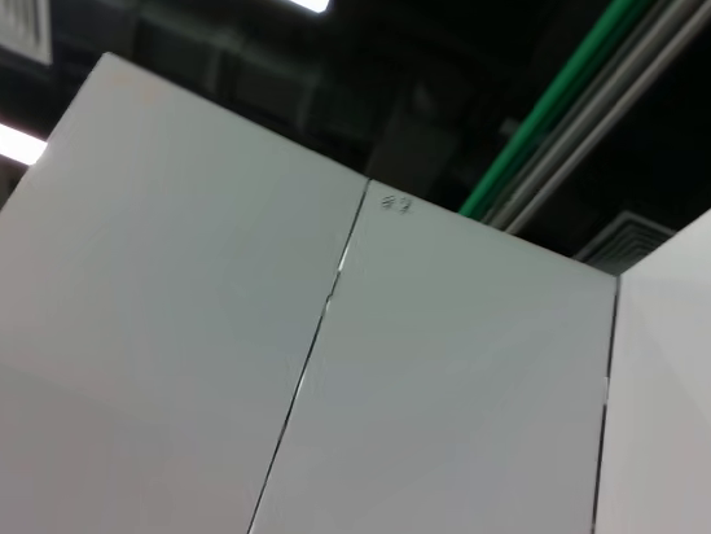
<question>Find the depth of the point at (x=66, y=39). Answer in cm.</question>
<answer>It's 288.3 centimeters away.</answer>
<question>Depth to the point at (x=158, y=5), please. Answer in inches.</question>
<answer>Its depth is about 103.6 inches.</answer>
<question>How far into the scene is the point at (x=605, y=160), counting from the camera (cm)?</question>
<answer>It's about 230.3 centimeters away.</answer>
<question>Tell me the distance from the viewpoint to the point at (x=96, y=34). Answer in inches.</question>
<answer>111.2 inches or so.</answer>
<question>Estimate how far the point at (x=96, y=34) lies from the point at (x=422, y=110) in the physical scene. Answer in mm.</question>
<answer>approx 1206 millimeters</answer>
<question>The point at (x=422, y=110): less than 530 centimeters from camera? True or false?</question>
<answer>true</answer>
